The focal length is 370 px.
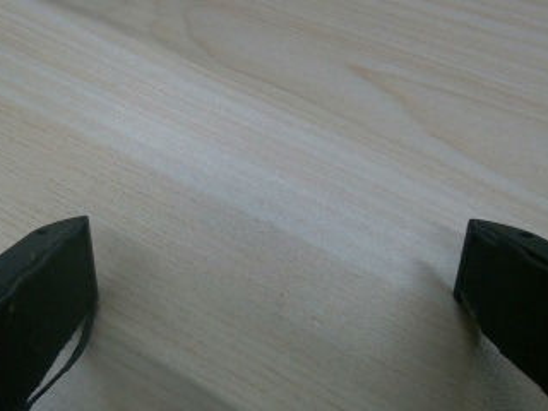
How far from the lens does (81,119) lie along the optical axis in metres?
0.118

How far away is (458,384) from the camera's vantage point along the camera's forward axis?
9.2 cm

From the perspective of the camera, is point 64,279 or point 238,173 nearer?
point 64,279

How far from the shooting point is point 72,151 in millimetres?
112

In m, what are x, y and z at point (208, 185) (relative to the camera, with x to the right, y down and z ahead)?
(-0.020, -0.006, 0.111)

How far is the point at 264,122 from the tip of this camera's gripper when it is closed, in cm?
3.8

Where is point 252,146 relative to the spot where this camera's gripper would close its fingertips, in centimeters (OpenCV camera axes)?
(-0.6, -2.7, 0.6)

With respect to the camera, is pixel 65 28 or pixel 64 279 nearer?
pixel 64 279

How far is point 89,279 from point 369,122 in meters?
0.097

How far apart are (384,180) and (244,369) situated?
0.223 feet

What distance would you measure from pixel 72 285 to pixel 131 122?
0.214ft

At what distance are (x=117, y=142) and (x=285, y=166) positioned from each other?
0.177 ft

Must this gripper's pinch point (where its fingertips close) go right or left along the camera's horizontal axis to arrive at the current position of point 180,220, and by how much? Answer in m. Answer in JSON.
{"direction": "left", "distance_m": 0.025}

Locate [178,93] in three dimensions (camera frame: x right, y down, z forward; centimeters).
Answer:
(-3.3, -3.9, 12.6)

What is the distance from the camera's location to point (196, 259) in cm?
10.0

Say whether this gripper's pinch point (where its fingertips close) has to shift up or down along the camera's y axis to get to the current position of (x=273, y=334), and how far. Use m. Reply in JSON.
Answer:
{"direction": "down", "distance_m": 0.024}

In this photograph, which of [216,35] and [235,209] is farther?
[216,35]

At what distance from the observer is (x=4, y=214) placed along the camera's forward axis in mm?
101

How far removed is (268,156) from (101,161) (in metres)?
0.052

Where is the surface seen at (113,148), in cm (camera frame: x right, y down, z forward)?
(-5.1, -1.8, 11.4)

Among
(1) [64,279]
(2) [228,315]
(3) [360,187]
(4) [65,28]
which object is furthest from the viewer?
(4) [65,28]

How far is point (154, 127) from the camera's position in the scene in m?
0.119

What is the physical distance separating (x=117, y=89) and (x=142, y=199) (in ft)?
0.149

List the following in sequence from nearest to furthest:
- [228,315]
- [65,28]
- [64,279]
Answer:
[64,279] → [228,315] → [65,28]

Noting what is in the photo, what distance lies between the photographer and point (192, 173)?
0.112m

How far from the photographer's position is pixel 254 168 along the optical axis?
11.5cm

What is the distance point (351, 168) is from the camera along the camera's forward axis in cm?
11.8
